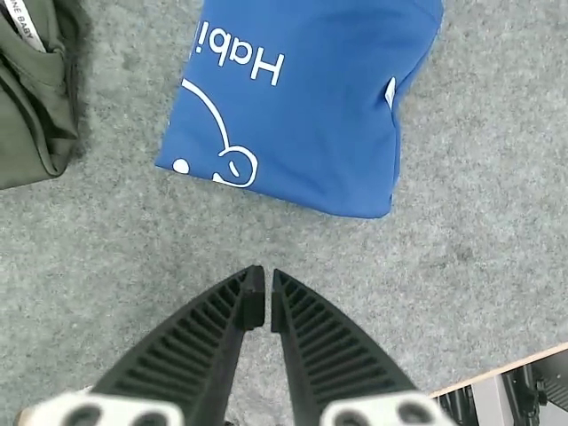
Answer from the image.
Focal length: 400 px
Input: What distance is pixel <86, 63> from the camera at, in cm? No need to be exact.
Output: 25 cm
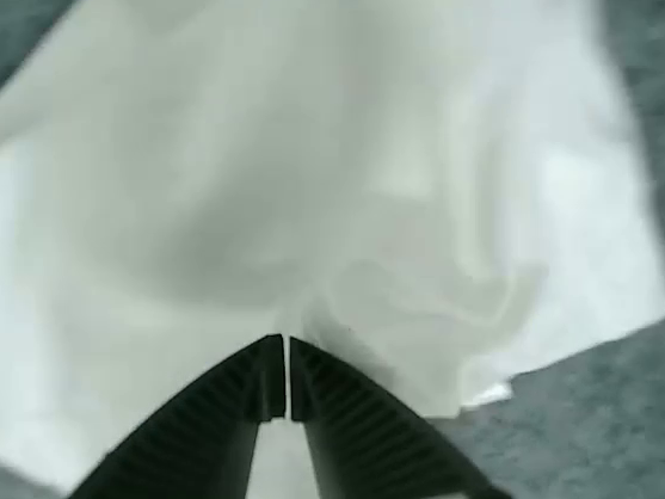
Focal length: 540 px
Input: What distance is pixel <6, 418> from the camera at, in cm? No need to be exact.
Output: 17 cm
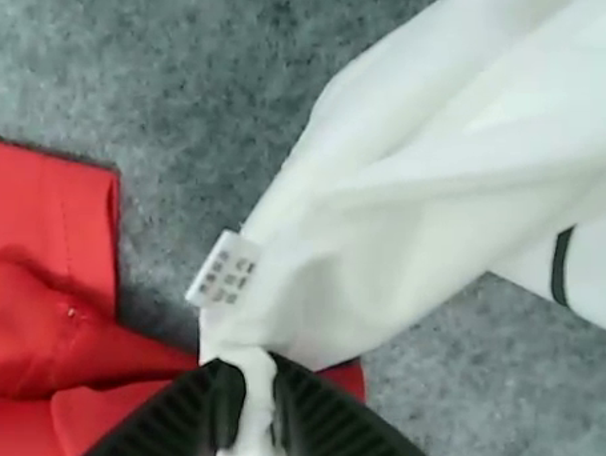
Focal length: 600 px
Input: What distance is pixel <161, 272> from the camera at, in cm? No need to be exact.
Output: 14 cm
